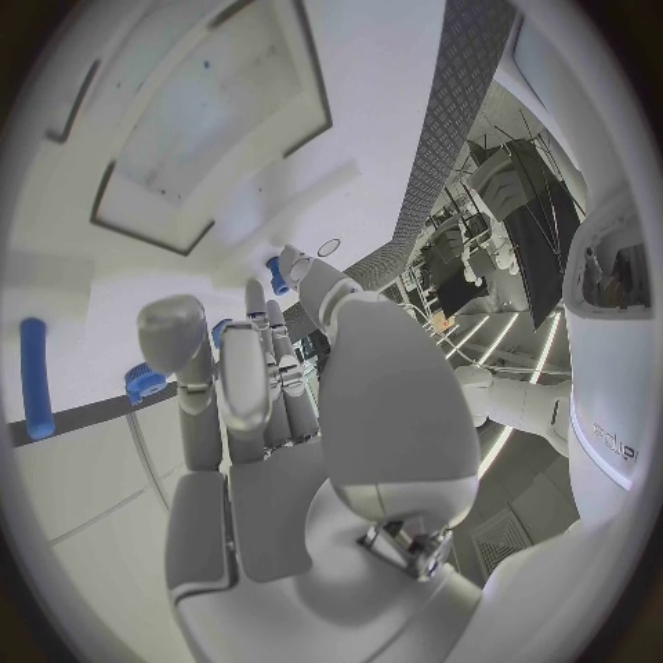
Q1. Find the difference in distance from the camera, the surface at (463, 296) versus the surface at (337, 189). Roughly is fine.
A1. roughly 205 centimeters

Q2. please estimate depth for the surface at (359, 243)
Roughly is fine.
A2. roughly 20 centimeters

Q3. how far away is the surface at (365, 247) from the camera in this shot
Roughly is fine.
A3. roughly 22 centimeters

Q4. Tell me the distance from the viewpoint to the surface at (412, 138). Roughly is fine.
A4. roughly 9 centimeters

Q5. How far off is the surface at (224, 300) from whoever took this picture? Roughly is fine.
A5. roughly 14 centimeters

